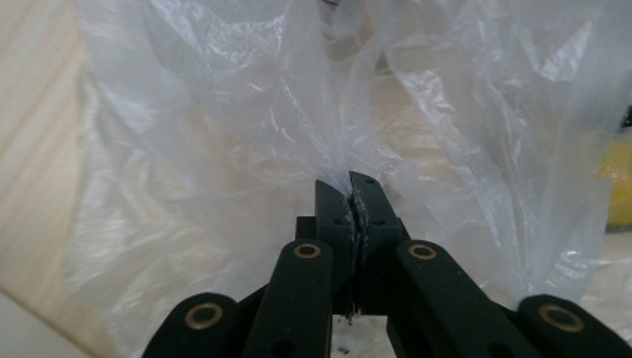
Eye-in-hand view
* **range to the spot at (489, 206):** 15.3 cm
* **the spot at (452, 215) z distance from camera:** 15.0 cm
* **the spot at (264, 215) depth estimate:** 15.6 cm
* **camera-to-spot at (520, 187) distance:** 16.0 cm
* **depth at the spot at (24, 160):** 15.9 cm
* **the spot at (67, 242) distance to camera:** 15.1 cm
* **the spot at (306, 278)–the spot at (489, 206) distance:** 12.2 cm
